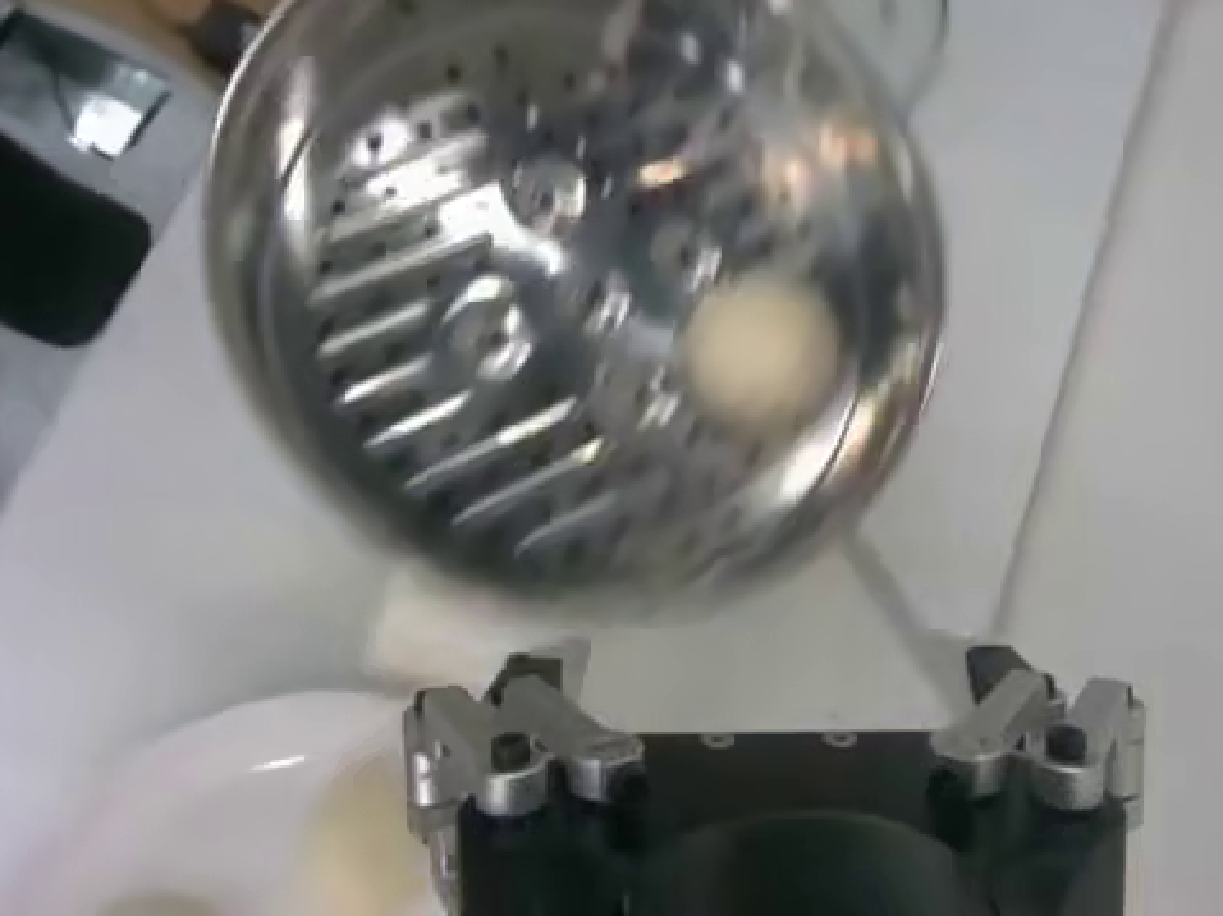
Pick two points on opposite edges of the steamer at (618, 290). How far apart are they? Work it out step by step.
Physical size ≈ 30.8 cm
Edge pixels: (213, 290), (942, 290)
Size in pixels = 942 - 213 = 729 px
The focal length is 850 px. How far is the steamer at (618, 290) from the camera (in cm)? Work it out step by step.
Depth = focal length · physical size / size in pixels = 850 · 30.8 / 729 = 35.9 cm
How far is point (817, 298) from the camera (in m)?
0.413
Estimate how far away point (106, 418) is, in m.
0.474
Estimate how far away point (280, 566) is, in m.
0.486
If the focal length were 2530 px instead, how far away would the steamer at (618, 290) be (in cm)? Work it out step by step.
Depth = focal length · physical size / size in pixels = 2530 · 30.8 / 729 = 106.9 cm
